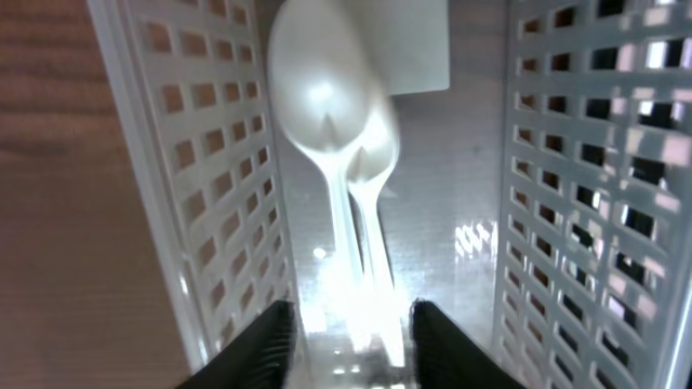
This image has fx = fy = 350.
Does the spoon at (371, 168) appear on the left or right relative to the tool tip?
Right, as far as I can tell.
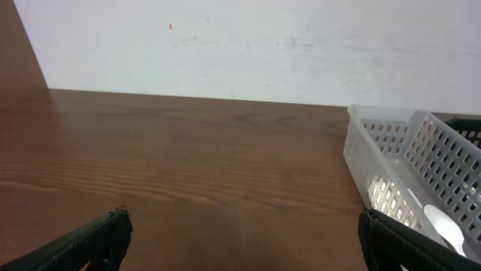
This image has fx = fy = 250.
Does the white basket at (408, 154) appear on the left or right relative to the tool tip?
Right, as far as I can tell.
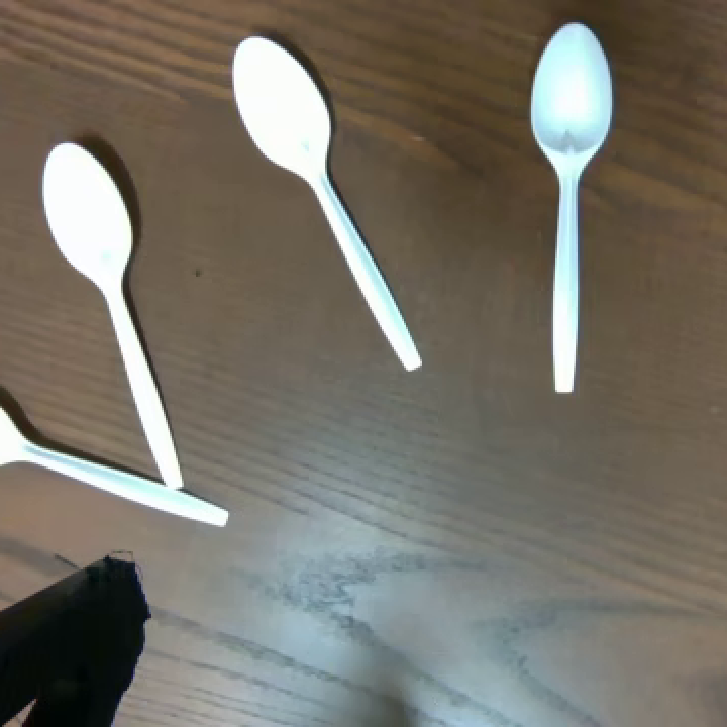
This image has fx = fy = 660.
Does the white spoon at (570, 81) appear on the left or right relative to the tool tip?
Right, as far as I can tell.
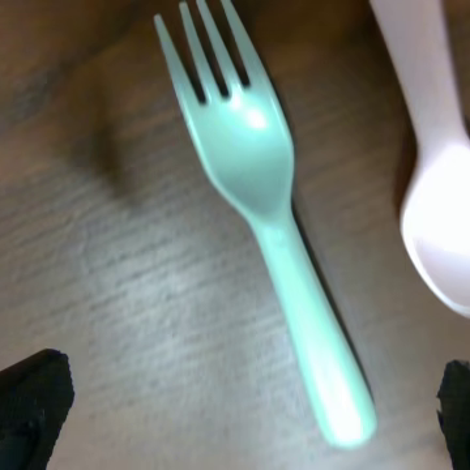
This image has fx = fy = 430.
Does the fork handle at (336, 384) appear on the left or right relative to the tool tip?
Right, as far as I can tell.
